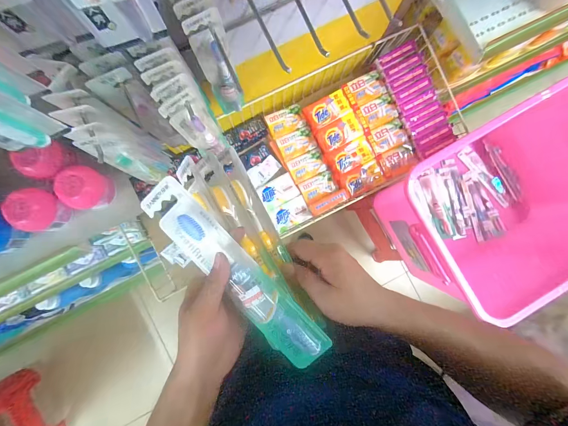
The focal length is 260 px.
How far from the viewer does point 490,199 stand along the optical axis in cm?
85.0

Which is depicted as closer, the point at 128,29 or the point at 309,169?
the point at 128,29

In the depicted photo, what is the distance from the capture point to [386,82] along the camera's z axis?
690mm

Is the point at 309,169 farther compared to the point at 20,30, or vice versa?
the point at 309,169

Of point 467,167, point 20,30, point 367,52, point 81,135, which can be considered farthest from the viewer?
point 467,167

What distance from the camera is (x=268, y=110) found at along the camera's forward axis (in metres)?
0.702

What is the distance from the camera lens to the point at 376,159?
0.700 meters

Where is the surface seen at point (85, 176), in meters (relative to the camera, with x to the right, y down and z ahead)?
(-0.304, -0.055, 0.404)

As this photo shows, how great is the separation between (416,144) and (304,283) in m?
0.589

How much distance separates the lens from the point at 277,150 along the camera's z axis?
2.332ft

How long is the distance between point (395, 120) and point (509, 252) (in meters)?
0.571

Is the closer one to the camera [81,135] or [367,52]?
[81,135]

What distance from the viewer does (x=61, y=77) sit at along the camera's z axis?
295 millimetres

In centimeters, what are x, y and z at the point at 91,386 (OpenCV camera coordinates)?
(-99.0, 89.5, 135.6)

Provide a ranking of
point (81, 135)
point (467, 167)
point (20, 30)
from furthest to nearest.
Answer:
point (467, 167), point (81, 135), point (20, 30)

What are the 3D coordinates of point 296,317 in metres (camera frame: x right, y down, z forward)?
(0.012, 0.104, 0.264)

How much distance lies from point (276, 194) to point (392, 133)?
34.9 cm

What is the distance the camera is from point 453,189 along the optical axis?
85.2 cm

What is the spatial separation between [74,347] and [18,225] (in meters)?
1.306

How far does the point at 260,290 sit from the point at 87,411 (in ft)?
5.647

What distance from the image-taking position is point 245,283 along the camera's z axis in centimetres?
25.5

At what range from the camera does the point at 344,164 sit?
27.19 inches

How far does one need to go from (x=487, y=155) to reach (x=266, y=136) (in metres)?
0.725
